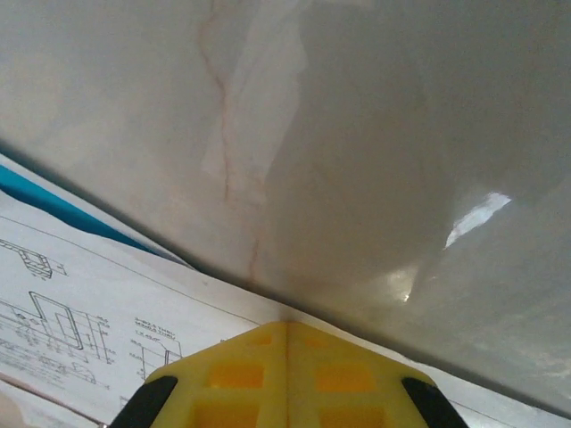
Does the gap between the lens and point column 293, row 250 exceed 13 cm? Answer in JSON.
Answer:
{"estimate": false}
Does the gap between the lens and point column 337, row 242 exceed 5 cm? Answer in JSON.
Answer:
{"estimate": true}
Does the gap between the lens and point column 69, row 143 exceed 3.8 cm? Answer in JSON.
Answer:
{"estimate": true}
